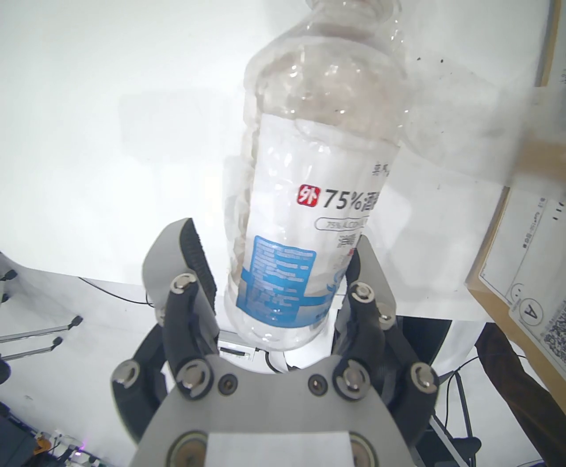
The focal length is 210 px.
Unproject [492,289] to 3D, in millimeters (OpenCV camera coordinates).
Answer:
(149, 37, 134)

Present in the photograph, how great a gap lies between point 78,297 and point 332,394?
169.3cm

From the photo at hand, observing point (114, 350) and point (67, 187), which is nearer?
point (67, 187)

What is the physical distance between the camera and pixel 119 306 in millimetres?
1189

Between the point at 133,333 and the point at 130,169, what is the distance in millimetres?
1503

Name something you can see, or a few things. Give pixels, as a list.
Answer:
- clear plastic bottle (319, 169)

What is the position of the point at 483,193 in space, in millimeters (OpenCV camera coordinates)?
(136, -27, 129)

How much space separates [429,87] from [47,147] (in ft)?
0.831

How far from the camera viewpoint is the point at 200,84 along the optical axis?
0.114 metres

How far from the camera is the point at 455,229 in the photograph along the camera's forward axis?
14.2cm

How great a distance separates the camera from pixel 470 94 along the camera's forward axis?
0.104 metres

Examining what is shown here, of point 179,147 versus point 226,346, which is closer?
point 179,147

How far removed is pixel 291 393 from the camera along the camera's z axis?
0.058 m

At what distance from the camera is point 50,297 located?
48.88 inches

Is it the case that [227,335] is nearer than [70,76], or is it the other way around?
[70,76]

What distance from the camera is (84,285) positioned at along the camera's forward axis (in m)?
1.160

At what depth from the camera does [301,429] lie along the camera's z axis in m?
0.053

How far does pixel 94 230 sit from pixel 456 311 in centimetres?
31.7
